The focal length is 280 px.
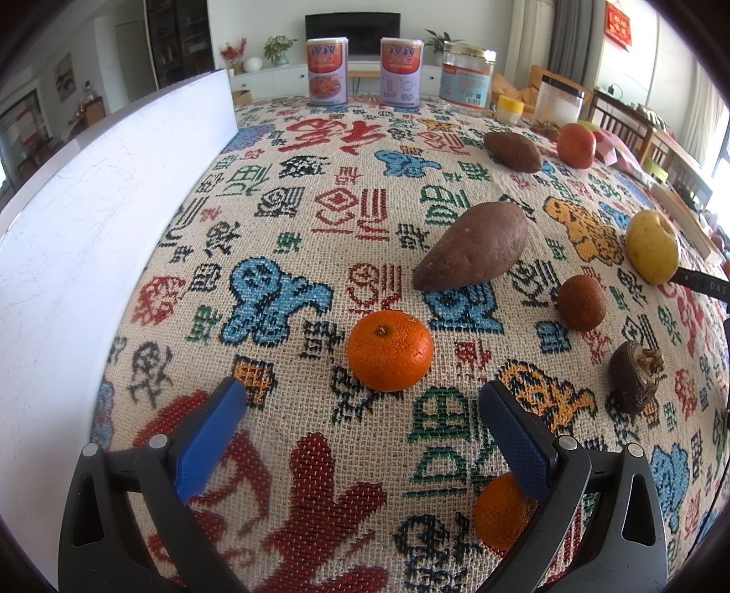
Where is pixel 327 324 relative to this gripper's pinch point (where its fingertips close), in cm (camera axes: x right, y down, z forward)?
(-1.6, -2.4, 0.2)

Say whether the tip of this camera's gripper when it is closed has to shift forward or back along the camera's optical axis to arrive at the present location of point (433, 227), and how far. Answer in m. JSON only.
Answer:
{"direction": "forward", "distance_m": 0.046}

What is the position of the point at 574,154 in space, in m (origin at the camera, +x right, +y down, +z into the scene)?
(0.285, -0.198, 0.257)

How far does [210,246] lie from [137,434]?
0.127 meters

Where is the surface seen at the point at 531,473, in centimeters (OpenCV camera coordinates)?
(5.0, 5.0, 6.1)

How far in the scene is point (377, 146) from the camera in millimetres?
257

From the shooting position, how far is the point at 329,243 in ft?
0.547

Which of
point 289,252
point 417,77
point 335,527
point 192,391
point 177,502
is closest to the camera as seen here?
point 177,502

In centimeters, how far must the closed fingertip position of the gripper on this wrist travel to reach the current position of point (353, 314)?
3.0

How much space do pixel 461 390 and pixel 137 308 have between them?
0.623 feet

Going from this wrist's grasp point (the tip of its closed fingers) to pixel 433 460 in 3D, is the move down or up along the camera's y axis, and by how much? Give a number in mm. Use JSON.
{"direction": "down", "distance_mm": 27}

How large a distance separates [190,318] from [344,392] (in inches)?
3.68

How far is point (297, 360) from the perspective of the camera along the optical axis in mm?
122

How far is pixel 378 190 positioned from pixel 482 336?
134 millimetres

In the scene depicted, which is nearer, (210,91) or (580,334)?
(580,334)

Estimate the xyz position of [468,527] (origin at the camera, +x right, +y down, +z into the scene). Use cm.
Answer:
(4.1, 8.7, 7.7)

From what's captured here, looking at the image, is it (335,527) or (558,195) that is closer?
(335,527)

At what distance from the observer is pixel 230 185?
21.5 cm

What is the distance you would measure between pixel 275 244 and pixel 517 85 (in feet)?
9.232

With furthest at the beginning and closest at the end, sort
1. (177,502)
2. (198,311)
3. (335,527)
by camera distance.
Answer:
(198,311) > (335,527) > (177,502)

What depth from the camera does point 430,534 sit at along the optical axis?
77 mm

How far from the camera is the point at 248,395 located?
4.37 inches

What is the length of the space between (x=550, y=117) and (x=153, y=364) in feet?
2.012

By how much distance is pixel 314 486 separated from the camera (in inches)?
3.53

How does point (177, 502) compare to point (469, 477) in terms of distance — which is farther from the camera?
point (469, 477)

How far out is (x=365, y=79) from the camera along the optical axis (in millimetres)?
1923

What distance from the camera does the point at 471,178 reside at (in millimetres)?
222
